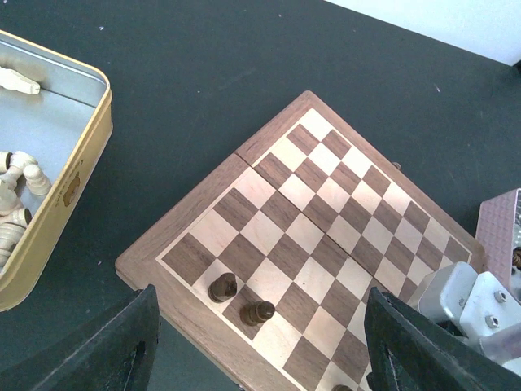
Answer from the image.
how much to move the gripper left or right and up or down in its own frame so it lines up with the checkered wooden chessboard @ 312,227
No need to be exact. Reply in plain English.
It's 2 inches right and 3 inches down.

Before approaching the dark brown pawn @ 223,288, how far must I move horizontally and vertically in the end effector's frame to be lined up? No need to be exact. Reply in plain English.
You'd move 1 inch left and 3 inches down.

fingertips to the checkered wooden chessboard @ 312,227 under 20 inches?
Yes.

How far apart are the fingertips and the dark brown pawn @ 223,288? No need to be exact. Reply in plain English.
It measures 5 inches.

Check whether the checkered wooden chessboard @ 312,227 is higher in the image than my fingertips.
Yes.

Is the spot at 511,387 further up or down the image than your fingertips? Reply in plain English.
The spot at 511,387 is further down in the image.

